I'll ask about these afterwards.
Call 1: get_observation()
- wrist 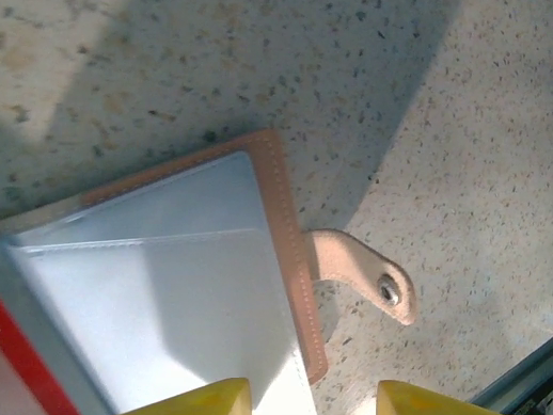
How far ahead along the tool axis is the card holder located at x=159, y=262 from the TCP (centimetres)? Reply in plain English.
Around 2.8 cm to go.
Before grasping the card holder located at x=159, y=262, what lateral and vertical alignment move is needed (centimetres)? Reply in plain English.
Move 4.1 cm left and 2.0 cm up.
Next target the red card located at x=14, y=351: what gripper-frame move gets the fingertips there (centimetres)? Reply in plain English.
Should be 6.7 cm left, 1.0 cm up and 0.3 cm forward.
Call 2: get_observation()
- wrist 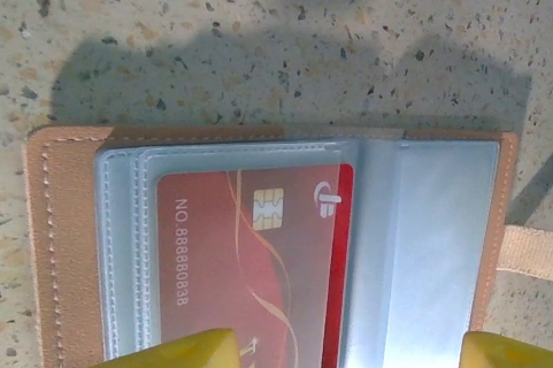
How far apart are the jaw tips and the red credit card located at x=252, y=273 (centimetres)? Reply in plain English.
approx 3.7 cm
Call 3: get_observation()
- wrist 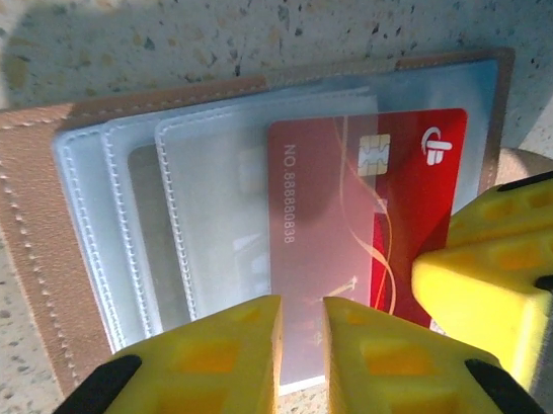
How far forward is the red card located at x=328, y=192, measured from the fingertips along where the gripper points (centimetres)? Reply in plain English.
Roughly 2.0 cm ahead of the tips.
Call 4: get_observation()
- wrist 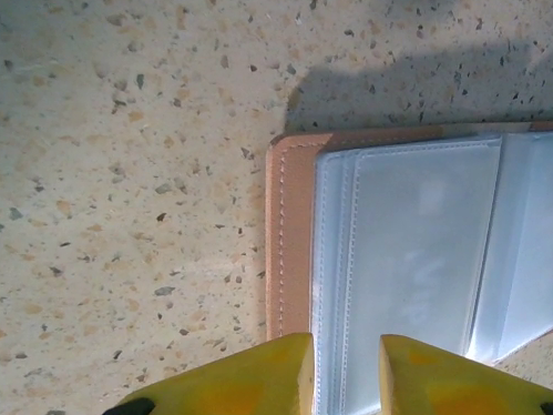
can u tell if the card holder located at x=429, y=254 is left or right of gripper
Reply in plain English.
right
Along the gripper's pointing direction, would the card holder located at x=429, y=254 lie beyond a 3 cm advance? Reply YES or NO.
YES.
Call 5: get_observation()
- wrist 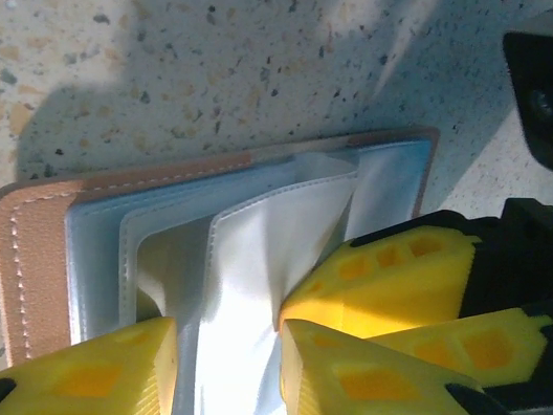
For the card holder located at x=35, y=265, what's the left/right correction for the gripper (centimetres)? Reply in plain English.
For the card holder located at x=35, y=265: 3.8 cm left.
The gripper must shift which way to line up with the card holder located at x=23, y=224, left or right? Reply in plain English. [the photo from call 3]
Looks like left.
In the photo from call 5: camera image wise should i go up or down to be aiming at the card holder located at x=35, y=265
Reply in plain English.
Move up in the image.
